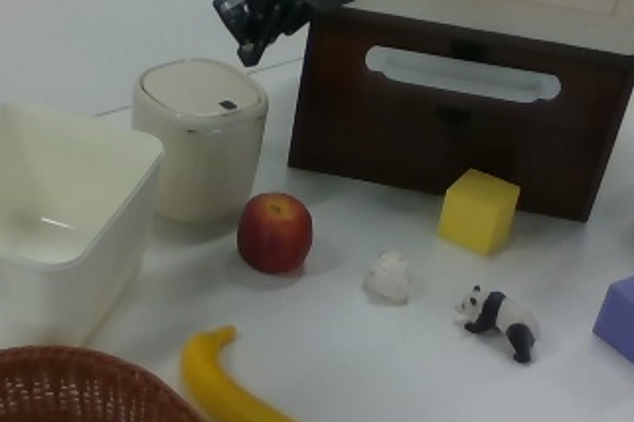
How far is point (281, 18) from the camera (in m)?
1.14
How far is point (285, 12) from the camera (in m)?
1.14
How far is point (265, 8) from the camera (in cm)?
111.9
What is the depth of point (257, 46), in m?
1.17
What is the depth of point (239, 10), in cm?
111.5
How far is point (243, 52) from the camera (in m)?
1.18
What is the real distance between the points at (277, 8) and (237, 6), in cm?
3.7
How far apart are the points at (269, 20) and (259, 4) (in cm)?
2.5
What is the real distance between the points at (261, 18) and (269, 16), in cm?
2.0
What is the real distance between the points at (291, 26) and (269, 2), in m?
0.06
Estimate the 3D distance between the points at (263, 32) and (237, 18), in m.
0.05
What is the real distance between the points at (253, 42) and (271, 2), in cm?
7.0
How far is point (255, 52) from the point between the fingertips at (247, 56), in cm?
2.5
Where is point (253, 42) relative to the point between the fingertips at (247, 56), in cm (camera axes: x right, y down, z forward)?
0.4, -1.0, -3.3
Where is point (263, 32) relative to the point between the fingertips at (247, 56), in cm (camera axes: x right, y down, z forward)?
1.3, -1.7, -5.1
